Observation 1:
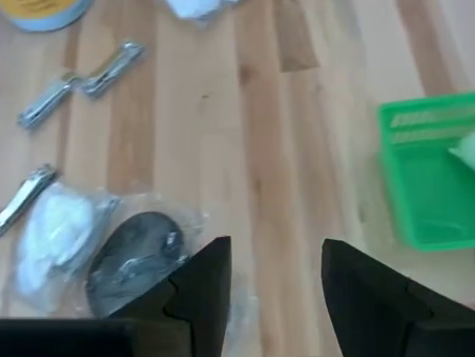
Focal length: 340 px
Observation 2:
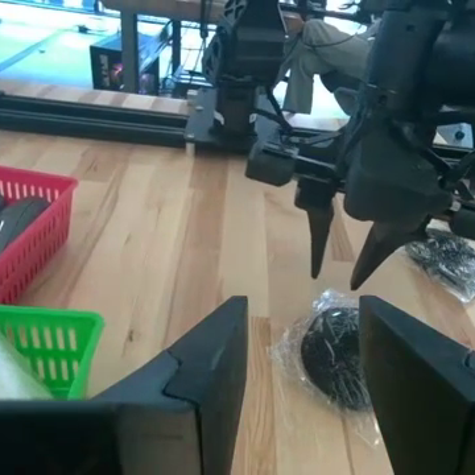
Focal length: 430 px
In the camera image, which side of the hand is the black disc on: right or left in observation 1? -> Left.
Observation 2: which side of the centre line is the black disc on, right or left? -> Right.
